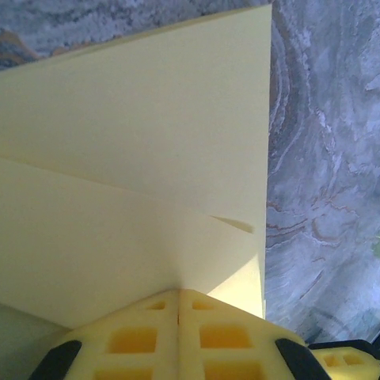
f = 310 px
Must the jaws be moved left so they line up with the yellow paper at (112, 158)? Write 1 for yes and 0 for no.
1

